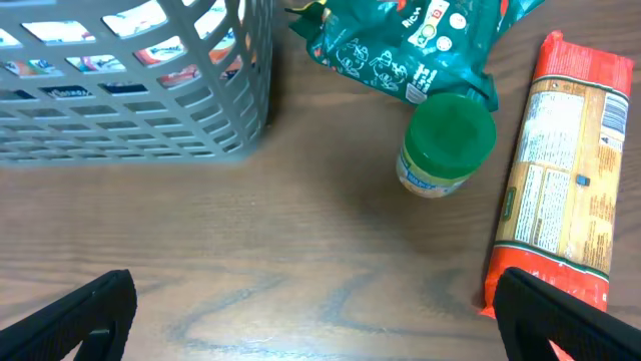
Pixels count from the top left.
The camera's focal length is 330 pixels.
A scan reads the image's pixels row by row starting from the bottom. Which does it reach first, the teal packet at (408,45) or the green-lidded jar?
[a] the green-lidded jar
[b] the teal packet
[a]

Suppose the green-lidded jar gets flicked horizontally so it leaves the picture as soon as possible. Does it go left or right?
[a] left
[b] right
[b]

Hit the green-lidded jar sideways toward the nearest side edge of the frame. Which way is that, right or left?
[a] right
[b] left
[a]

